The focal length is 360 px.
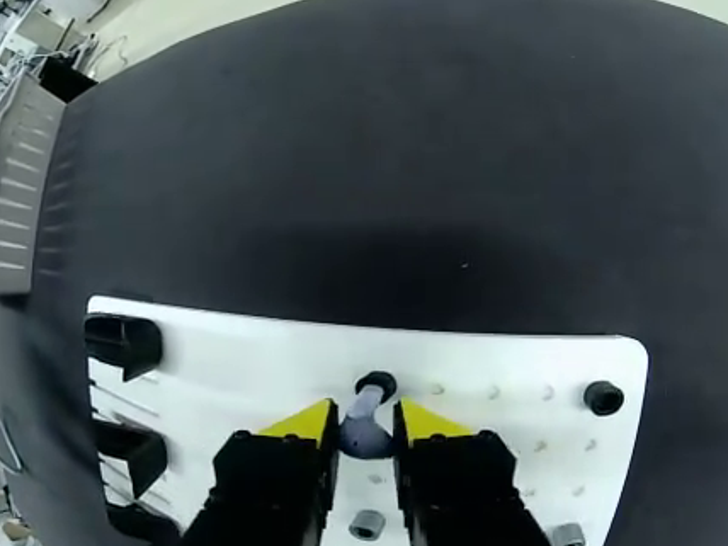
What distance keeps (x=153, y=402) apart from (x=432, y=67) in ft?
0.706

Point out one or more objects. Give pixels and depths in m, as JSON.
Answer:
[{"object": "small earbud", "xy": [361, 436], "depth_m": 0.095}]

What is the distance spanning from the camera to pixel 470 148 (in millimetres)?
128

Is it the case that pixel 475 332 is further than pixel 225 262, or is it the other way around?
pixel 225 262

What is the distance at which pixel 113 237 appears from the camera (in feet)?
0.628

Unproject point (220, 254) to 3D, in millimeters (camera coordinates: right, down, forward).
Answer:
(-67, -9, 159)

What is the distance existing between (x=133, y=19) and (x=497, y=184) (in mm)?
2967

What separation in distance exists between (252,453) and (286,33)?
0.200m

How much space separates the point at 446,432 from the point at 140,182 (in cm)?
21.3

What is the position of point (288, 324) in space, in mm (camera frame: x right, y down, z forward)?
(-30, 20, 141)

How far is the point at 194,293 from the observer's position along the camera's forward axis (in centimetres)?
16.2

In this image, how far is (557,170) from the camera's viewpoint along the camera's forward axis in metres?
0.117

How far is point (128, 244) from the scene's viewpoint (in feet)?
0.605

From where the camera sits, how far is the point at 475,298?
0.122 metres

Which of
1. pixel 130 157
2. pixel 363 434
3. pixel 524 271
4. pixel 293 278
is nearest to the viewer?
pixel 363 434

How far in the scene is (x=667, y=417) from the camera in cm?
9.2

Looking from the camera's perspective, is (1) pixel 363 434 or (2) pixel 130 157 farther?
(2) pixel 130 157

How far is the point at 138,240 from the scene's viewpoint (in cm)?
18.1
